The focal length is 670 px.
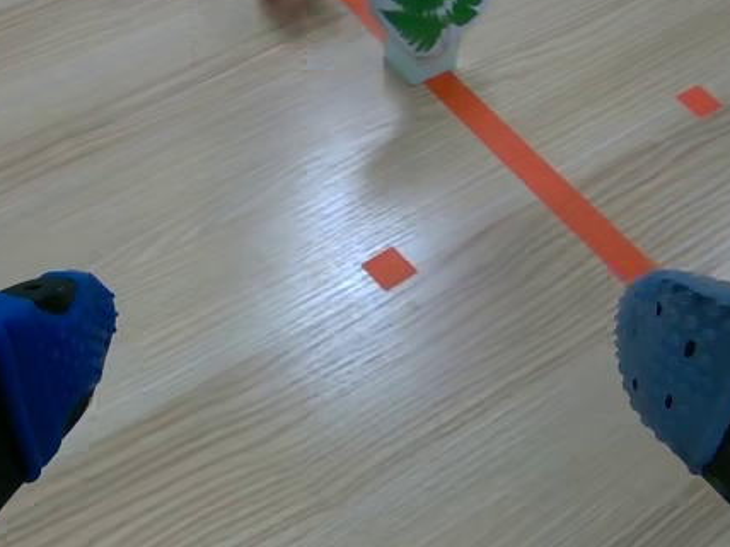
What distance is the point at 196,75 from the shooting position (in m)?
0.407

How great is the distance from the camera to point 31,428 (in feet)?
0.298

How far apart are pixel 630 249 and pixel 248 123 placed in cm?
21.9

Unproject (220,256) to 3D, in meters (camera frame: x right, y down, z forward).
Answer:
(-0.075, -0.009, 0.343)

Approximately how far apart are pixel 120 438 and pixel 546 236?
231 millimetres

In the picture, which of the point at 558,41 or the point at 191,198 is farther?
the point at 558,41

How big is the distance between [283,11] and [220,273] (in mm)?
202

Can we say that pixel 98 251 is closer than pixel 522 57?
Yes

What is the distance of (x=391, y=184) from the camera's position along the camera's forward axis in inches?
14.48

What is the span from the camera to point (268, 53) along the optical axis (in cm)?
41.8

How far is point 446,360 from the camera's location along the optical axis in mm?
316

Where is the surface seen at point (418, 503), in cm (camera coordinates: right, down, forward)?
(2.2, 9.7, 28.3)

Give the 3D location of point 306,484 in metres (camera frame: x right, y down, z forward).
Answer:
(-0.025, 0.091, 0.286)

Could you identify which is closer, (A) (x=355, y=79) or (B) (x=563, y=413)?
(B) (x=563, y=413)

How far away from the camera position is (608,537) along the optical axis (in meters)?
0.279

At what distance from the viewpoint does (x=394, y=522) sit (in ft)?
0.916

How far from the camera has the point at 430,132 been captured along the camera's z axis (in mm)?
387

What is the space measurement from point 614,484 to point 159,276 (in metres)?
0.232

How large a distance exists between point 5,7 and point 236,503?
373 mm

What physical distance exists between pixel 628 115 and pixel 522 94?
0.060m

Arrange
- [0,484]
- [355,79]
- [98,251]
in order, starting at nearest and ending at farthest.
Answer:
1. [0,484]
2. [98,251]
3. [355,79]

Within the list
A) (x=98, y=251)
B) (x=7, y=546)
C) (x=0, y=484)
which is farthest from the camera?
(x=98, y=251)

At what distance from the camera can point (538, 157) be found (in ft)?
1.242
